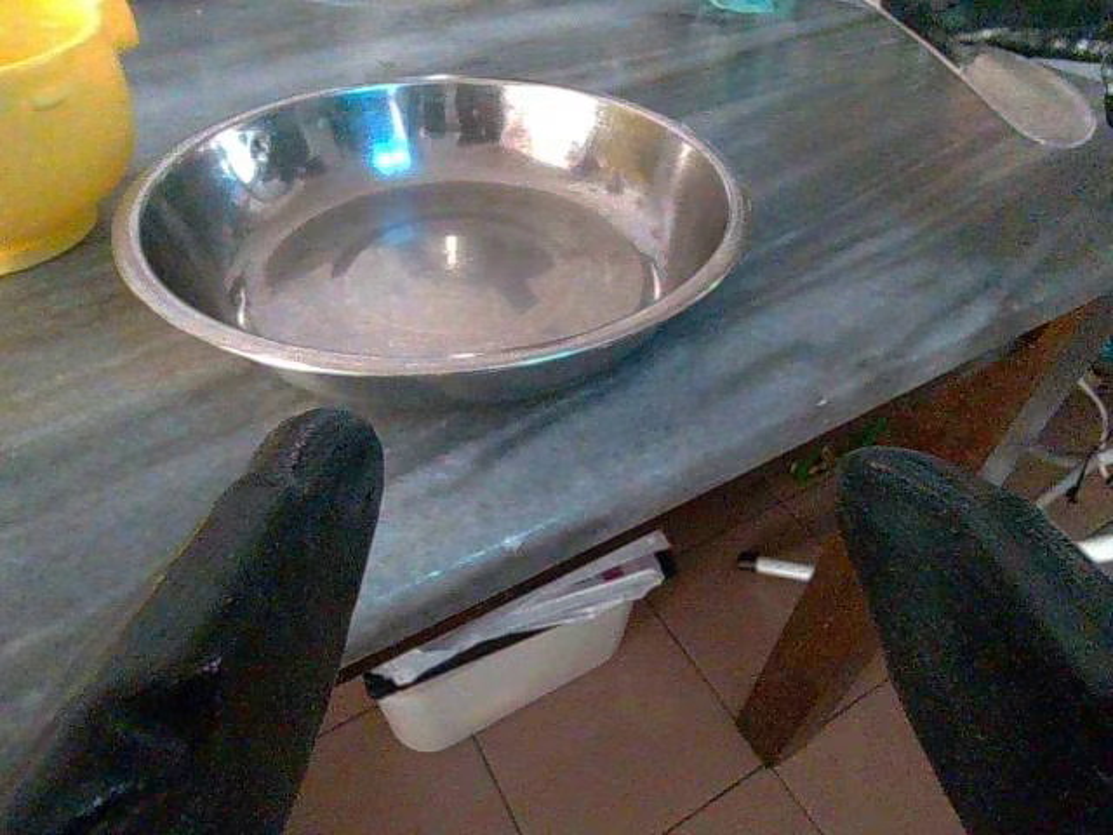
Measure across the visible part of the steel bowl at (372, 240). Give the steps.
Physical span ~ 15.4 cm
Endpoints: (115, 250), (744, 228)
Apparent span = sqrt((744 - 115)**2 + (250 - 228)**2) = 629 px
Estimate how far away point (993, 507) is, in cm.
7.5
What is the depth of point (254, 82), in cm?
31.6
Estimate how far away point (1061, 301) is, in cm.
22.7
